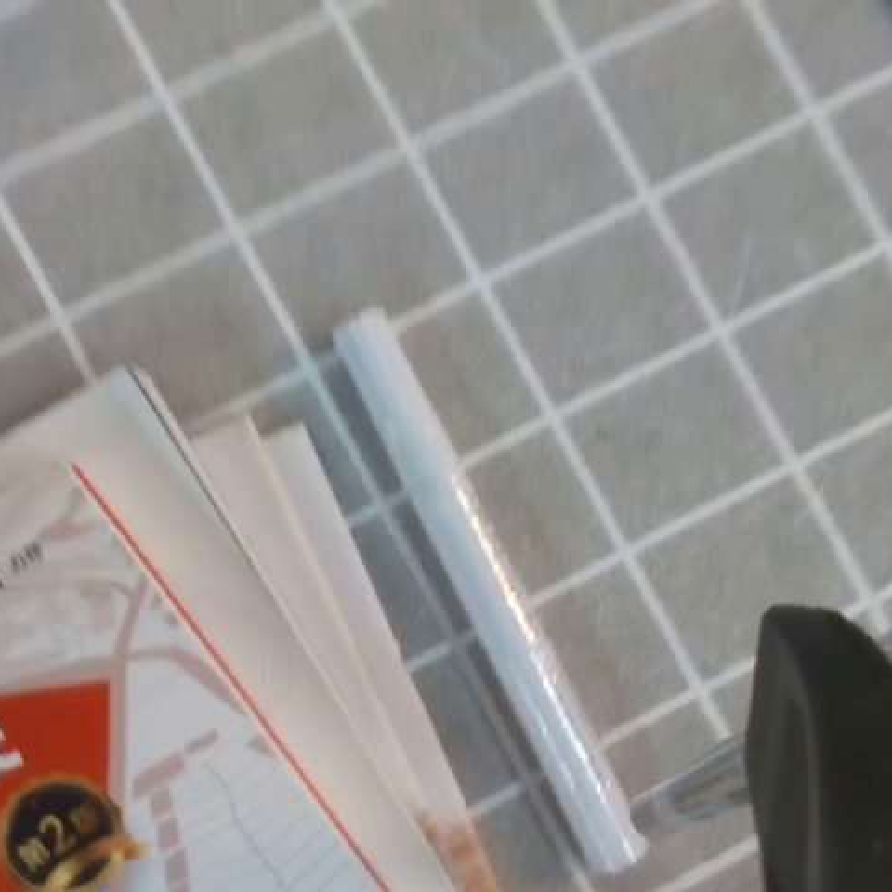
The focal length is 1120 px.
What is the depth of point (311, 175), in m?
0.28
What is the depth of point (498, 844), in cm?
27.3
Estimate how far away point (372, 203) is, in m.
0.28
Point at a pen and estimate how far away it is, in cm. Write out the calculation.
Position in the image: (485, 578)
Edges: (464, 605), (515, 579)
Size in the image = sqrt((515 - 464)^2 + (605 - 579)^2) = 57 px
Physical size: about 1.4 cm
Depth = focal length * physical size / size in the image = 1120 * 1.4 / 57 = 27.5 cm
